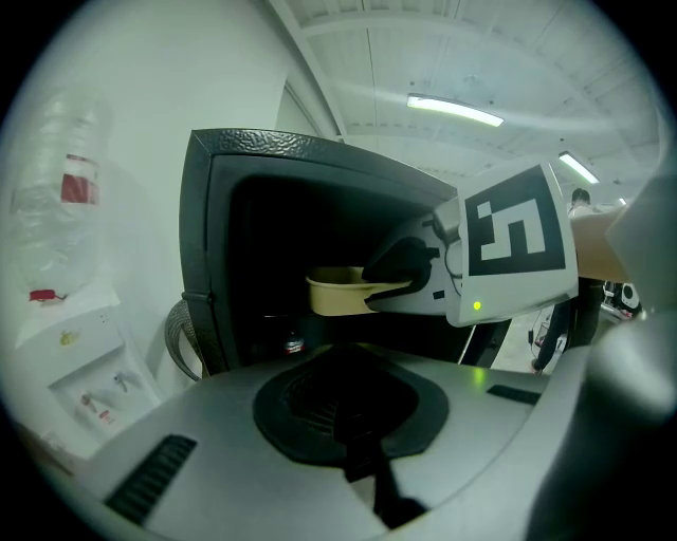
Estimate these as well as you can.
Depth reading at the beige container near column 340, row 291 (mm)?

191 millimetres

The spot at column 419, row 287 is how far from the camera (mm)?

141 millimetres

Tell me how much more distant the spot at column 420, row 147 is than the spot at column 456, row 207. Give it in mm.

2424 millimetres

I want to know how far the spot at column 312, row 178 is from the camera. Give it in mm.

99 millimetres

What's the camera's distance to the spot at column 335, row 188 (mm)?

111 millimetres

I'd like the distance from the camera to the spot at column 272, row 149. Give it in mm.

86 millimetres

